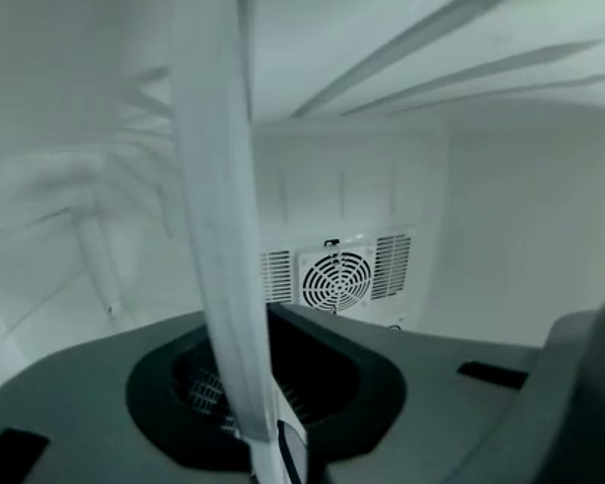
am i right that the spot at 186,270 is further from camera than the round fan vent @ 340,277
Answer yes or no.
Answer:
no
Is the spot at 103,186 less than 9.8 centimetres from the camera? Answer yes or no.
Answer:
no
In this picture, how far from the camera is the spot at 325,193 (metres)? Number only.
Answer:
0.216
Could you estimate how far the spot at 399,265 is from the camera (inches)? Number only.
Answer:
10.7
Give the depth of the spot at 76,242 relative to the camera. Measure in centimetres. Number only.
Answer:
13.9
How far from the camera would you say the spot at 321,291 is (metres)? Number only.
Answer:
0.261
